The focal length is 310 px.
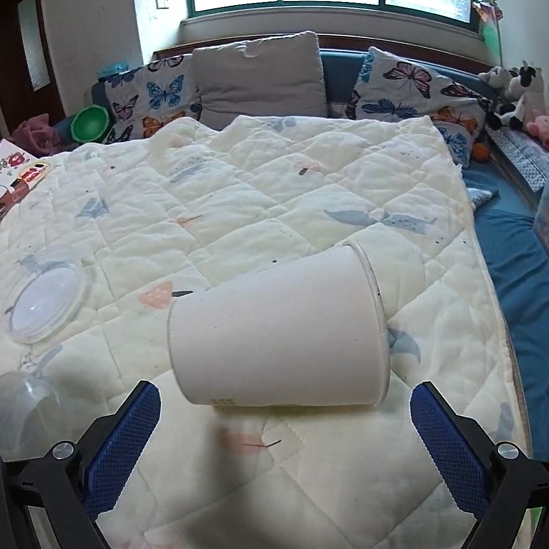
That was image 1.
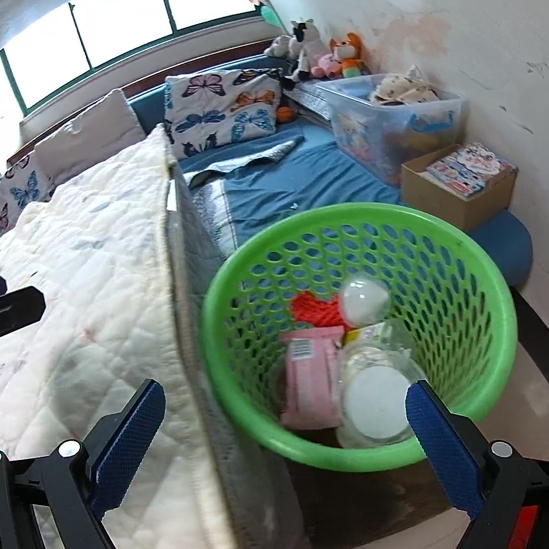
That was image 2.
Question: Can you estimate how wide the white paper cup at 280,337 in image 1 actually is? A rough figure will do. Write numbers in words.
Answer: Six centimetres

